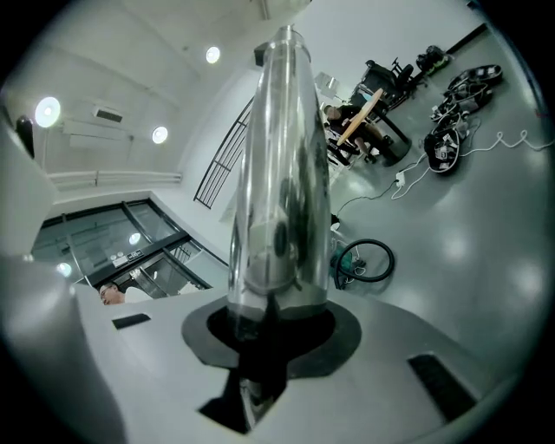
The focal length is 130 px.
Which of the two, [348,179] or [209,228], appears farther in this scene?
[209,228]

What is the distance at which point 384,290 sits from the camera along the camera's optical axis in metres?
0.683

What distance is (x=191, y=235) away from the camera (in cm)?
325.6

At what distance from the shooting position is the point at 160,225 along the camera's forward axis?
9.797 ft

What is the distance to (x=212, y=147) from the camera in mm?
3943

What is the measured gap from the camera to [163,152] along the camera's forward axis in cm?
318.7

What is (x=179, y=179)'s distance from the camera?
438.2 cm

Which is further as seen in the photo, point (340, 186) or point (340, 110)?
point (340, 186)

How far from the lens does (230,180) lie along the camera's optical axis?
13.221 ft

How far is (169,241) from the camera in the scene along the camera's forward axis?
2608 mm

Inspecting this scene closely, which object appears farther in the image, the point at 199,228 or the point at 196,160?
the point at 196,160

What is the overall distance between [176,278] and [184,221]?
5.410 feet

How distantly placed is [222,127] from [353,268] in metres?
5.038

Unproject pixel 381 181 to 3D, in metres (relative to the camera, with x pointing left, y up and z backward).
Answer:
(-1.435, 0.473, -1.437)

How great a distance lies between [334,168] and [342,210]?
8.302ft

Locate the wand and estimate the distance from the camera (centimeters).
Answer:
(282,174), 7.1 centimeters

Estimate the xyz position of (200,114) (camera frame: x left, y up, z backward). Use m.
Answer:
(2.625, 3.706, -3.629)

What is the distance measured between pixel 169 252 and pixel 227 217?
276.1 centimetres
